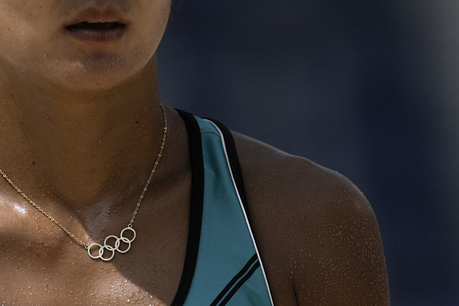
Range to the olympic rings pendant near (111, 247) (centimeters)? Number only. 65.7
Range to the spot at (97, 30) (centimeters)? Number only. 58.7
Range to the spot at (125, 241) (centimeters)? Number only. 66.1
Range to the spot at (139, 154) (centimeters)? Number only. 69.2
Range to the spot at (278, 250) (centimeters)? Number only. 65.3
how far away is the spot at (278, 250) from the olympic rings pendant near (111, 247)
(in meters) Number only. 0.119
